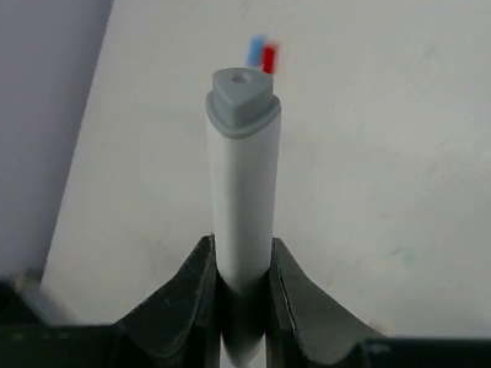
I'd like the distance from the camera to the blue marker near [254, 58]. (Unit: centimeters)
46.5 cm
